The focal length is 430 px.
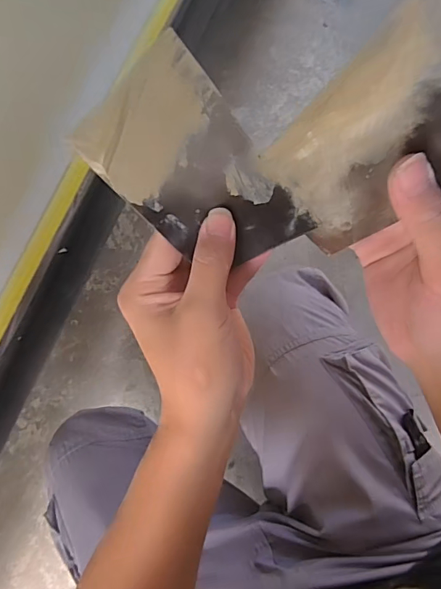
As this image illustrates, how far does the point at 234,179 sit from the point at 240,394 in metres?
0.129

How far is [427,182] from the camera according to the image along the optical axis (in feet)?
0.608

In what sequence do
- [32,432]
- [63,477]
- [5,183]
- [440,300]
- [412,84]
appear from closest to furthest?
[412,84] → [440,300] → [5,183] → [63,477] → [32,432]

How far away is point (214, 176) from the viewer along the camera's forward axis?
244 mm

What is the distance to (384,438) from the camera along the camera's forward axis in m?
0.424

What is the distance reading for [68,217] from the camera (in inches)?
16.75

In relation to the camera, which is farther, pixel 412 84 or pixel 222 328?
pixel 222 328

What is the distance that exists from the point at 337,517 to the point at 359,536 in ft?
0.104

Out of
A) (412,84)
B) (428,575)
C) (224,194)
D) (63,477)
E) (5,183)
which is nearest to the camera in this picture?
(412,84)

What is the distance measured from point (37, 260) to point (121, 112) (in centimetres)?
23.1

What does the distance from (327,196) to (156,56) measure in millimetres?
111

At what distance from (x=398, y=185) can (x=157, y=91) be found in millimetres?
127

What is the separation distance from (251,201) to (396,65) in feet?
0.353

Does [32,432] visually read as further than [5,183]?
Yes

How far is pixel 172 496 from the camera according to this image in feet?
0.882

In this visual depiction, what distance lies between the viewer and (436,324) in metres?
0.203

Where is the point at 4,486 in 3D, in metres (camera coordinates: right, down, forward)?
(-0.387, 0.346, 0.785)

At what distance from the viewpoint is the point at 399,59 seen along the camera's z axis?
16.0 centimetres

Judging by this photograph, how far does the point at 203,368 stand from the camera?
9.36 inches

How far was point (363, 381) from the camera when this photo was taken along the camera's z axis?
0.433m

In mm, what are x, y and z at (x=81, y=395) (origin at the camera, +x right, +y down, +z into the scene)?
(-264, 195, 834)

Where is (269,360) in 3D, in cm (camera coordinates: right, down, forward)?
(5.3, 7.2, 45.6)
